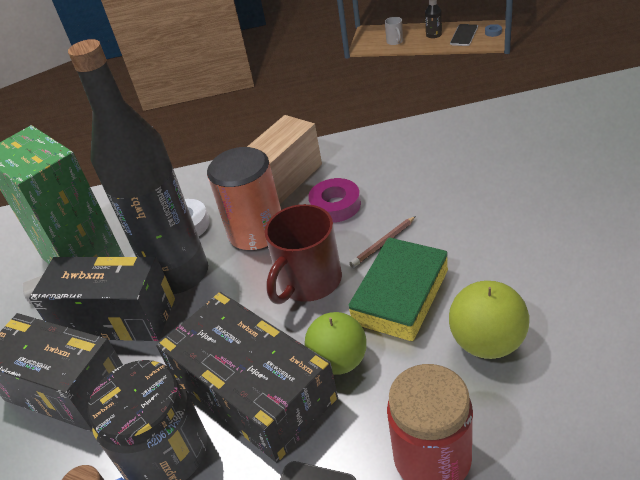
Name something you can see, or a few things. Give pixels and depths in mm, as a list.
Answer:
- box (53, 368): 643 mm
- bottle (138, 175): 675 mm

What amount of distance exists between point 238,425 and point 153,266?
20.8cm

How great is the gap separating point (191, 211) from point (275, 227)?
0.586ft

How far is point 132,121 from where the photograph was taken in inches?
26.05

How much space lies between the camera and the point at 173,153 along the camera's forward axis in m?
2.27

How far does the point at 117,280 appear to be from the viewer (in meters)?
0.72

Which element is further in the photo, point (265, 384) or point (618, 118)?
point (618, 118)

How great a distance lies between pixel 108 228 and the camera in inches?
31.92

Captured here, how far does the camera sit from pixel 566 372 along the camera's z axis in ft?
2.09

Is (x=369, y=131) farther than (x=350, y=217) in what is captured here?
Yes

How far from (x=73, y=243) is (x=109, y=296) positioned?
0.392 ft

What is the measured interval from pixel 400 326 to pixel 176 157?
1.71m

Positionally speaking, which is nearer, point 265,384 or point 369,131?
point 265,384

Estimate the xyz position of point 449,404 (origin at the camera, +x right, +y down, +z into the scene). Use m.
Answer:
(0.101, 0.128, 0.519)

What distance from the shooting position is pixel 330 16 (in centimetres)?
286.2

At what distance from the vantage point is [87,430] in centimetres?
67.0

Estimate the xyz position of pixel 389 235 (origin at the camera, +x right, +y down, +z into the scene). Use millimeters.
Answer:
(83, -5, 799)

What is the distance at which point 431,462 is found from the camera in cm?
53.2
